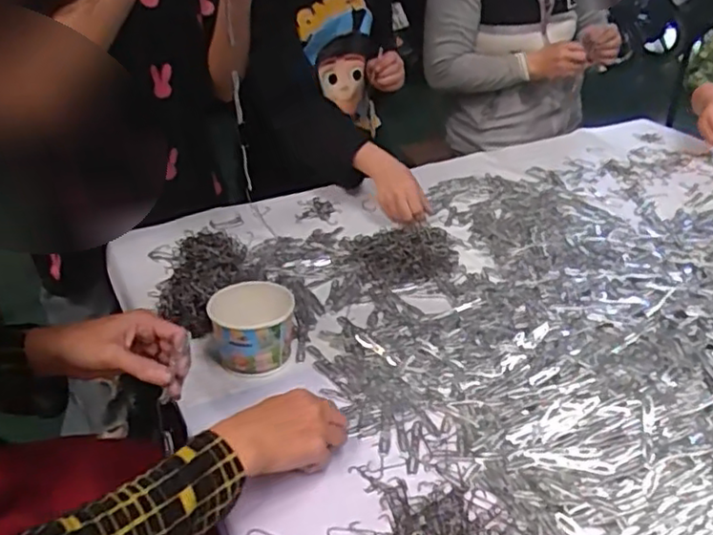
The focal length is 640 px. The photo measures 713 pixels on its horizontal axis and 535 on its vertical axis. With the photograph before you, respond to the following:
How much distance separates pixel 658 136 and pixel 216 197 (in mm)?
973

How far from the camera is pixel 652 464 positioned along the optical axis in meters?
0.56

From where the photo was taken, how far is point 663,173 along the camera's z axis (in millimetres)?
1216

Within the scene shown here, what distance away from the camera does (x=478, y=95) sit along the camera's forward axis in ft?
4.71

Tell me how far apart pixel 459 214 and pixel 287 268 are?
0.32 m

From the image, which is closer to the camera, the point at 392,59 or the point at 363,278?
the point at 363,278

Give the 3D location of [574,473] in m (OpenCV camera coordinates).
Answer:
(0.198, 0.187, 0.572)

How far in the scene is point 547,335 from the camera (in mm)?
703

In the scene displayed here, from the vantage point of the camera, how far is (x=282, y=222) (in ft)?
3.48

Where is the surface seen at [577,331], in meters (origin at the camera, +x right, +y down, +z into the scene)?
(0.246, 0.071, 0.701)

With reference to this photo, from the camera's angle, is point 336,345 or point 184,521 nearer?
point 184,521

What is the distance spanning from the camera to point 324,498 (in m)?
0.59

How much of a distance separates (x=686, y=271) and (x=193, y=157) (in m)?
0.75

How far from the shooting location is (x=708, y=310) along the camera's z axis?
69.2 cm

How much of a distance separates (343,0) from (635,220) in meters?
0.64

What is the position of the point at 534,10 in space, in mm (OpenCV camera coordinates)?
(381, -547, 1349)

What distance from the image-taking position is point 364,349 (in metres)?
0.75

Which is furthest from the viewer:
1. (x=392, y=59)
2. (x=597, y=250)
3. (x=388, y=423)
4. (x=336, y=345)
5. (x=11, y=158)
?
(x=392, y=59)

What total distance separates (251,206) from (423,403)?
537mm

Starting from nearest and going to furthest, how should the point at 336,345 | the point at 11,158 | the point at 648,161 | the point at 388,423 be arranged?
the point at 388,423, the point at 336,345, the point at 11,158, the point at 648,161

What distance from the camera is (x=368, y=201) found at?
1.10 m

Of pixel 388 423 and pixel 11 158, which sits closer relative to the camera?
pixel 388 423

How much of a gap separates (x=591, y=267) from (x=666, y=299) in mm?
147
